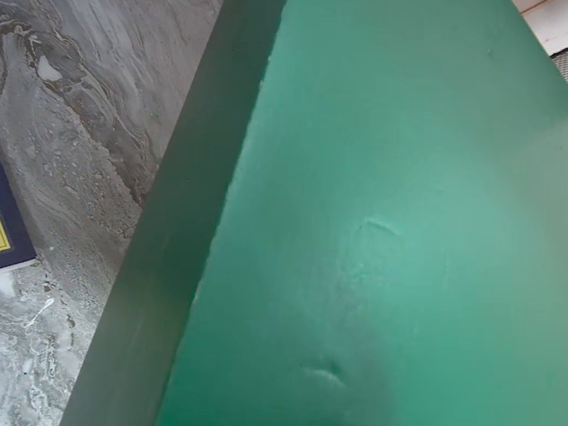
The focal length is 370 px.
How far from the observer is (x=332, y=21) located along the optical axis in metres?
0.120

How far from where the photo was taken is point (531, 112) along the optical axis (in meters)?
0.213

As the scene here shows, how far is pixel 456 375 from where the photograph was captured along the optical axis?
0.120 metres

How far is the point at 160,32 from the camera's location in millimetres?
431

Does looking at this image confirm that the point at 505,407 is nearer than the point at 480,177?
Yes

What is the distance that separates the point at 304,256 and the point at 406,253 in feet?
0.141

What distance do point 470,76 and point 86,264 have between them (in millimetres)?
317

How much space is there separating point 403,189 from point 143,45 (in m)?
0.384

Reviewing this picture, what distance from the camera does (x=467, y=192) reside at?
15.1 centimetres

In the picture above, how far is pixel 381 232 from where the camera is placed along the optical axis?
11.3 centimetres

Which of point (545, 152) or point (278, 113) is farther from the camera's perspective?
point (545, 152)

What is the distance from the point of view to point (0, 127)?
0.982ft

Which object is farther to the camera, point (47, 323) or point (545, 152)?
point (47, 323)

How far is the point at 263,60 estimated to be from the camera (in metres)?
0.104

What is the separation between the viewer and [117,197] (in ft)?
1.160

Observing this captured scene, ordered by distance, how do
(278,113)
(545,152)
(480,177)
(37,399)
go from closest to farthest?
1. (278,113)
2. (480,177)
3. (545,152)
4. (37,399)

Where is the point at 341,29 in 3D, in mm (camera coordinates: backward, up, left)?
(-122, 53, -17)

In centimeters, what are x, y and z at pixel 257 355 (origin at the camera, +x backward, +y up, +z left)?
(-7.5, -2.8, 0.6)

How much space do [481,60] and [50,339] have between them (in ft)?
1.142

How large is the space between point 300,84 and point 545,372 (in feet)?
0.524

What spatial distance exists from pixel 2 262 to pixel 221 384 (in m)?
0.280

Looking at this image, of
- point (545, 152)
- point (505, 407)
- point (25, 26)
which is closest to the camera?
point (505, 407)

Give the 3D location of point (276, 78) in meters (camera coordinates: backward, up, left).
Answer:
(-0.100, 0.033, 0.002)
